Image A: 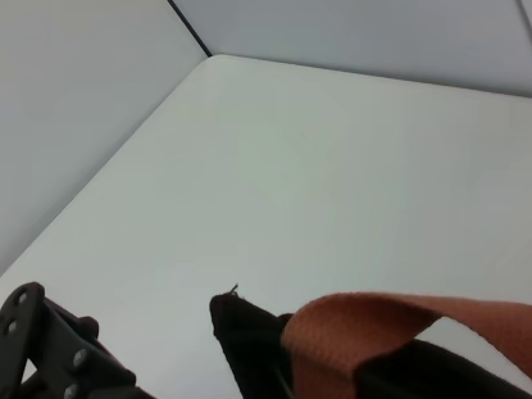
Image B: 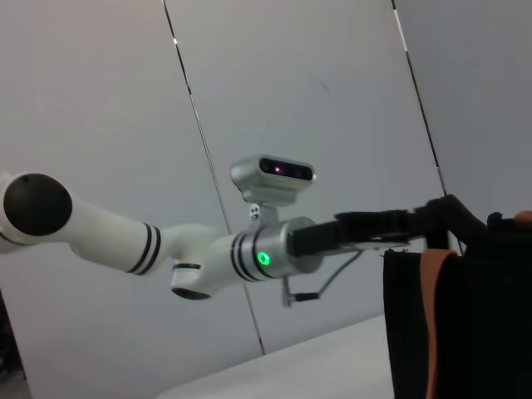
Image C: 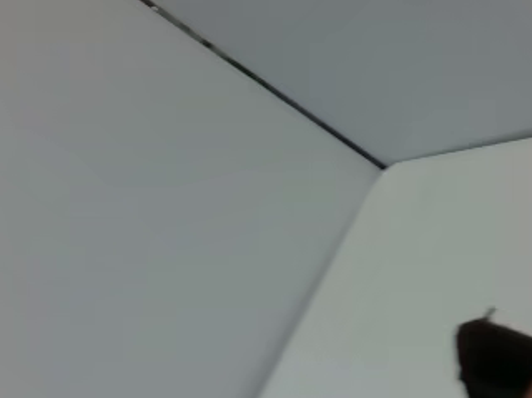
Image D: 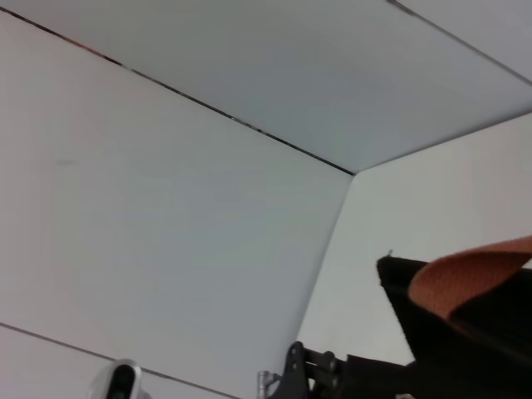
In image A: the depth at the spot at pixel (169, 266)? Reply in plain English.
Estimated at 623 mm.

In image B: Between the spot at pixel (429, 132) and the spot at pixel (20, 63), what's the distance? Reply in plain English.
approx 715 mm

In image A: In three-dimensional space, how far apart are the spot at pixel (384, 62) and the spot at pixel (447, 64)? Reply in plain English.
Best guess: 64 mm.

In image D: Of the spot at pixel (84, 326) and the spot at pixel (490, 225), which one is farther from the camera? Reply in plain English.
The spot at pixel (84, 326) is farther.

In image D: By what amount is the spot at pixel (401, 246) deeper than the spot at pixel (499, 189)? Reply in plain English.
by 123 mm

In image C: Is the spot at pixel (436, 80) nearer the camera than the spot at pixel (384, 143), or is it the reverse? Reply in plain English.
Looks like the spot at pixel (436, 80).

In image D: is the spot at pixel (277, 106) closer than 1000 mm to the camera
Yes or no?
yes

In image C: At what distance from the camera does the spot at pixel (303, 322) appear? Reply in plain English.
It's about 803 mm away.

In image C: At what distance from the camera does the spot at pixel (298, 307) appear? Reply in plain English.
It's roughly 822 mm from the lens.

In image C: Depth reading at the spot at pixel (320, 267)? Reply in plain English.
Depth: 829 mm.

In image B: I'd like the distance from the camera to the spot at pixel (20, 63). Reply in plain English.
About 825 mm.

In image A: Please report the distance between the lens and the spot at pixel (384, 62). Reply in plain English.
Approximately 608 mm.

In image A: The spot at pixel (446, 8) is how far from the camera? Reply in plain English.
Close to 507 mm.

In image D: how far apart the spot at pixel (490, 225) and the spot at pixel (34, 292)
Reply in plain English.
It comes to 586 mm.

